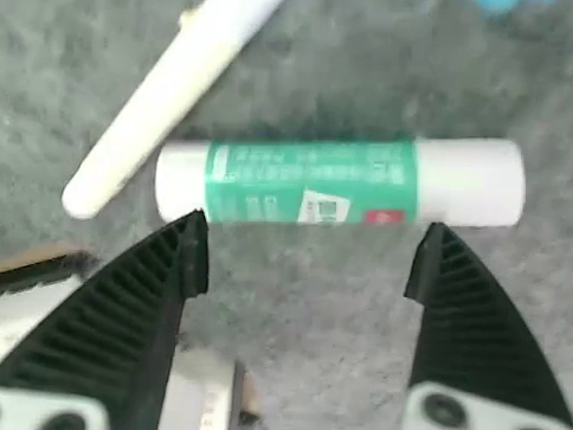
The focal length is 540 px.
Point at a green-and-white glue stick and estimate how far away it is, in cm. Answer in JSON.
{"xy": [336, 180], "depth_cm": 13.6}
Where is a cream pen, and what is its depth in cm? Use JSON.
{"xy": [218, 39], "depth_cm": 12.0}
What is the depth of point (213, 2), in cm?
11.7
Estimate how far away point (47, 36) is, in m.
0.135
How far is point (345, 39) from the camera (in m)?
0.125
